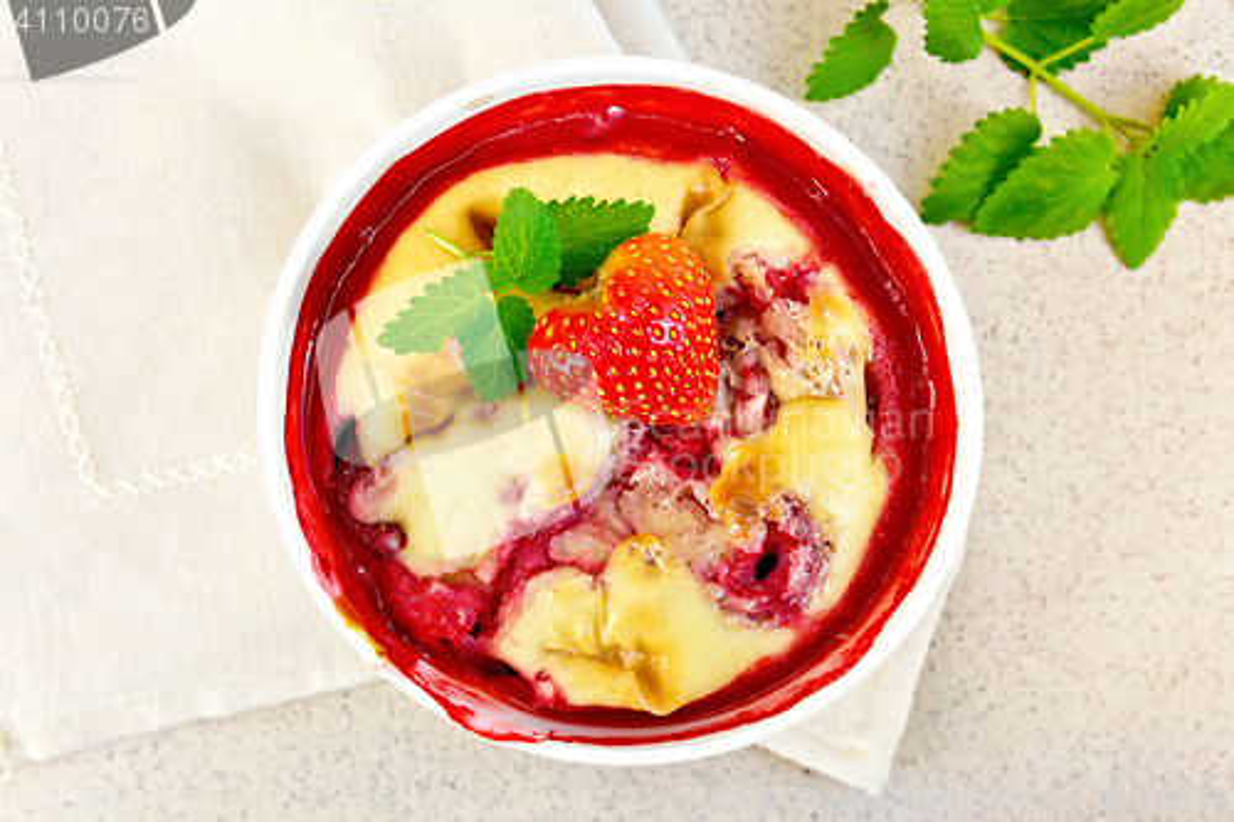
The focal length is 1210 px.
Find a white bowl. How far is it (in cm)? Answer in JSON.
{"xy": [593, 77], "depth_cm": 21.0}
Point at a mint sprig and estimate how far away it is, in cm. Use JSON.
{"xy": [504, 270], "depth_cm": 19.7}
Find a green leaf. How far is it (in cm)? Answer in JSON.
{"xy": [1052, 188], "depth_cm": 25.3}
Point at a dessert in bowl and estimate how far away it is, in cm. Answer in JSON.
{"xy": [625, 415], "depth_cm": 20.6}
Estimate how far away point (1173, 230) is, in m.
0.27
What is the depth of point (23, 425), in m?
0.25
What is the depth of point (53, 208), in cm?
24.8
